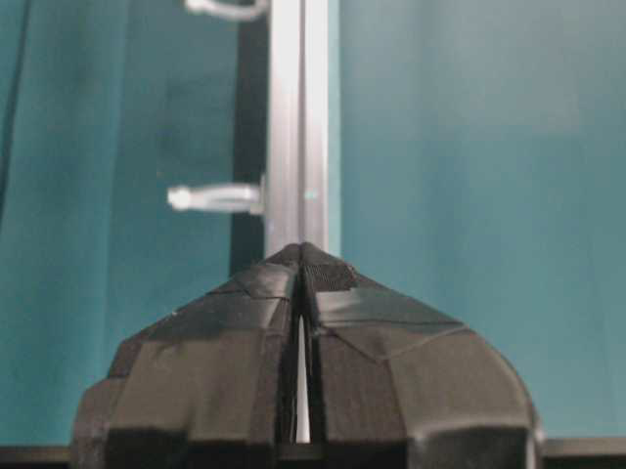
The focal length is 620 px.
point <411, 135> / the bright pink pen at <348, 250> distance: Bright pink pen not visible.
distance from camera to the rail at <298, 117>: 31 cm.
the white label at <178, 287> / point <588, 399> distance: No white label visible.
